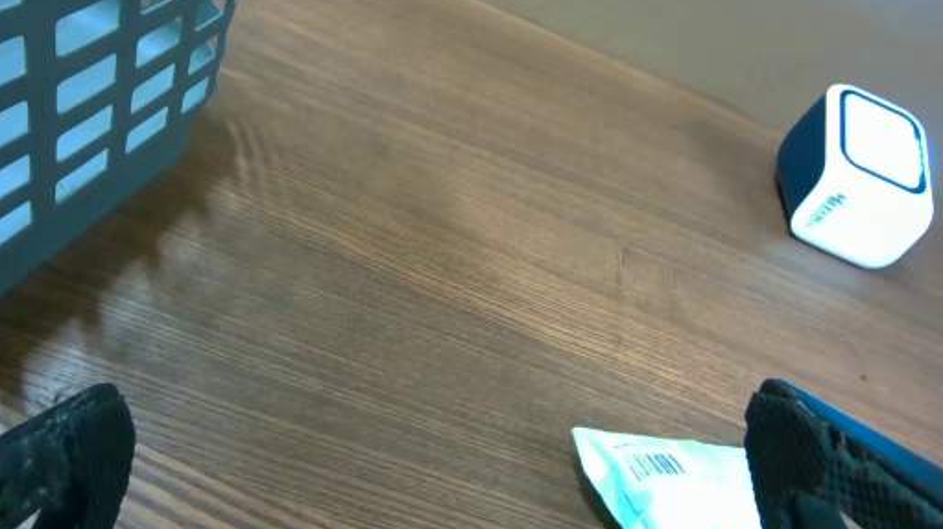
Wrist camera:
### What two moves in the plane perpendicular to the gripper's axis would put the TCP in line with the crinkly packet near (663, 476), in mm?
87 millimetres to the right / 126 millimetres down

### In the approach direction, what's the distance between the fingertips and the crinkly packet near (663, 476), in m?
0.092 metres

